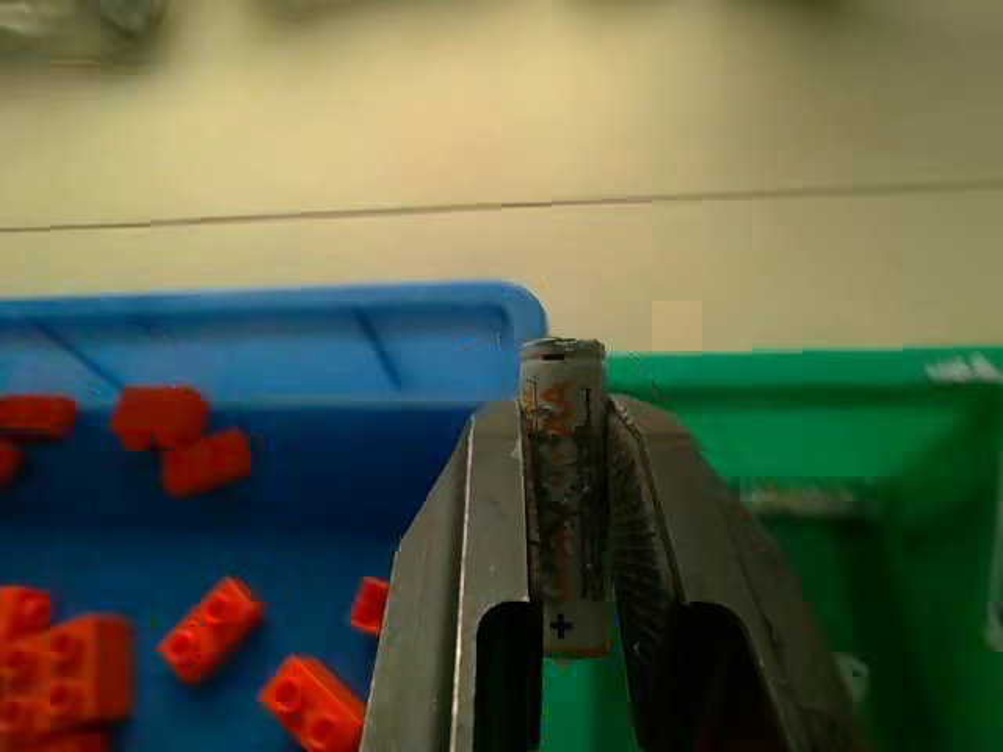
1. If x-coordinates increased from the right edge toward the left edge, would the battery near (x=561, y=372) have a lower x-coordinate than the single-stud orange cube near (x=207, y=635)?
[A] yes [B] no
[A] yes
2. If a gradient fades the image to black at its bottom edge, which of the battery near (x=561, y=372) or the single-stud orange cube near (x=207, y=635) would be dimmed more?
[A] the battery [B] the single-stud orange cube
[B] the single-stud orange cube
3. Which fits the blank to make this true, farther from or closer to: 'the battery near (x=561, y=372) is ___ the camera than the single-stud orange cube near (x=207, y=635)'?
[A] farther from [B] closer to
[B] closer to
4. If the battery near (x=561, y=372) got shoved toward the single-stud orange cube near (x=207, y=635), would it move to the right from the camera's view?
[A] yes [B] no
[B] no
